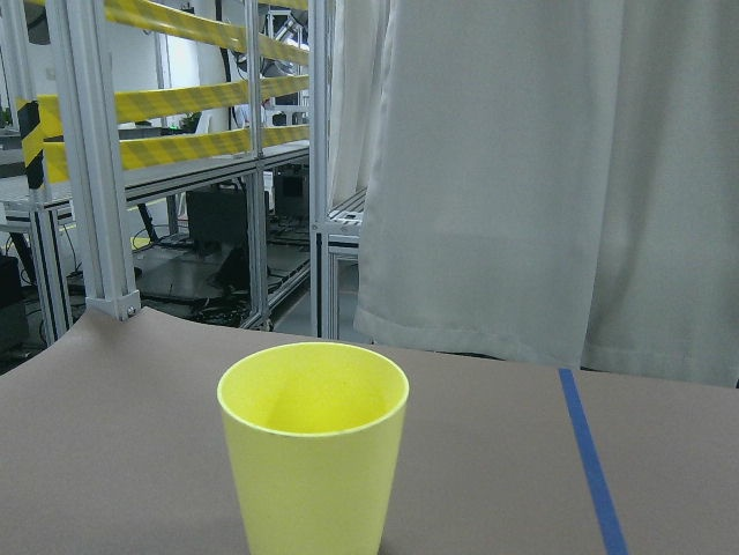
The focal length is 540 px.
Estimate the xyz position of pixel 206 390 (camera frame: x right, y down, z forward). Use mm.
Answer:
(-122, 82, 399)

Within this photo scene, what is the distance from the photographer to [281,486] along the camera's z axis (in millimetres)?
197

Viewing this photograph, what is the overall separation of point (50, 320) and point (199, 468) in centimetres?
120.3

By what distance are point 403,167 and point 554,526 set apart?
76.9 centimetres

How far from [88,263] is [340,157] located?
2.661ft

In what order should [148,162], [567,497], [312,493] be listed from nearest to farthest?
[312,493] < [567,497] < [148,162]

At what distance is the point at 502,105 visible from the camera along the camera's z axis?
3.022ft

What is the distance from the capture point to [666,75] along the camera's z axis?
867 millimetres

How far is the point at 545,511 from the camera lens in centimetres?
28.4

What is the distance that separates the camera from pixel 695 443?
344 millimetres

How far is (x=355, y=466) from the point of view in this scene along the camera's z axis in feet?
0.648

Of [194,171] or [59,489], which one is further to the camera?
[194,171]

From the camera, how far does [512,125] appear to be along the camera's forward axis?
92.4 centimetres

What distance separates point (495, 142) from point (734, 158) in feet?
1.258

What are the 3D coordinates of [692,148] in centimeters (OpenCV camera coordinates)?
(52.8, -21.5, 87.5)

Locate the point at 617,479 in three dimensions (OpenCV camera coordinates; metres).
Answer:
(0.143, 0.115, 0.310)

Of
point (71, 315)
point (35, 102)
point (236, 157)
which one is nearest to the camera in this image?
point (35, 102)

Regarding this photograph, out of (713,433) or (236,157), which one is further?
(236,157)

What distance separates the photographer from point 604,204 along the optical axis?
2.861ft

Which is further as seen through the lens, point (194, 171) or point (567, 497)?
point (194, 171)

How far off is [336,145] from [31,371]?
34.18 inches

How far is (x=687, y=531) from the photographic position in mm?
271

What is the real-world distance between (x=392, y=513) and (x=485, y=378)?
0.168m
